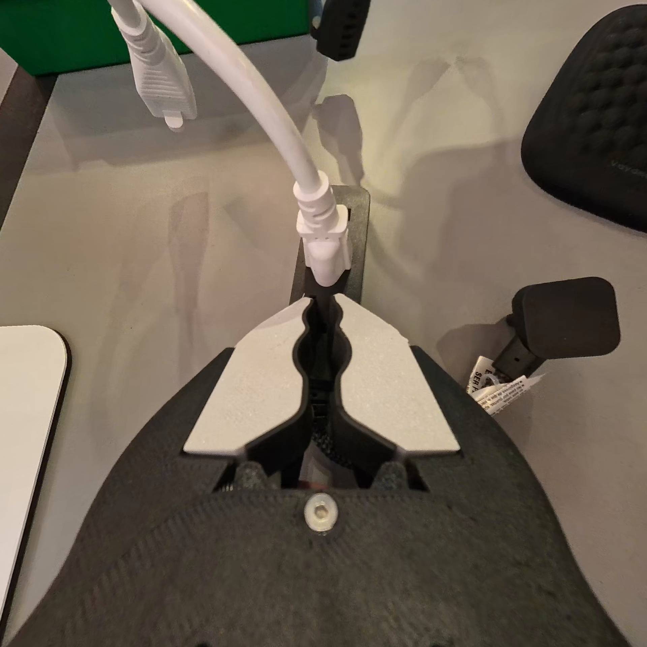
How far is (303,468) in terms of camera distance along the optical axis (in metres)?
0.144

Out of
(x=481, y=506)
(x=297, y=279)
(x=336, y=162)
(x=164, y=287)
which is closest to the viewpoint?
(x=481, y=506)

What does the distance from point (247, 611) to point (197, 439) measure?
0.035m

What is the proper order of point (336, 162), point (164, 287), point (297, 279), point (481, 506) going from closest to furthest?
point (481, 506), point (297, 279), point (164, 287), point (336, 162)

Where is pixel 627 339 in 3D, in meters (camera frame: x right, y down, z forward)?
(0.169, 0.009, 0.151)

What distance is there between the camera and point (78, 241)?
19.8 centimetres

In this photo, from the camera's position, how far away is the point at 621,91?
177 mm

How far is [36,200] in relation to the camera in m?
0.212

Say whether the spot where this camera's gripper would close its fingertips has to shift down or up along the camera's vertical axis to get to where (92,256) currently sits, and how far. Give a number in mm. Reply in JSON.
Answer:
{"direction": "up", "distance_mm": 37}

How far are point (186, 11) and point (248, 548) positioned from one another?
0.389 feet

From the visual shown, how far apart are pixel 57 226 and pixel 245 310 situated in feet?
0.542

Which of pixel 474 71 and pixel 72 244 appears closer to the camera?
pixel 72 244

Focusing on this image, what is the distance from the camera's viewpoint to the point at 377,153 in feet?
0.663

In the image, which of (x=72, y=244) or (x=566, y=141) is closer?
(x=566, y=141)

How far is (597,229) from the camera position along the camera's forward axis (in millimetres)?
172

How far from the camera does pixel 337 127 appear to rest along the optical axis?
0.213 m

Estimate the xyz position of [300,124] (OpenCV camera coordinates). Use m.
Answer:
(-0.019, -0.159, 0.216)

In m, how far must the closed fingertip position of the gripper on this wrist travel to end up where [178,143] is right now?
0.195

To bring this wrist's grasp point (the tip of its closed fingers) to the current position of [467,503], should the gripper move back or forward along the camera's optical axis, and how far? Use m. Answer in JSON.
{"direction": "back", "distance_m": 0.089}

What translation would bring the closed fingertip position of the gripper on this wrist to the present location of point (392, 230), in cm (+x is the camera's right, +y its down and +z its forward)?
(4.6, -5.1, 4.0)

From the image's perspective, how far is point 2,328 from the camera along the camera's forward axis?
17.7cm

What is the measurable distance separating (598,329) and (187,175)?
0.266 m

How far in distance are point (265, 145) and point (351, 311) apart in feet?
0.580

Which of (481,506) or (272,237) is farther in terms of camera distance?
(272,237)

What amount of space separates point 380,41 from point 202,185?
0.204 metres

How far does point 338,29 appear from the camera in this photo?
151 mm

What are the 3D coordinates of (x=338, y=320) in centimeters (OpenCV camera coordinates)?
(0.6, -0.1, 11.1)
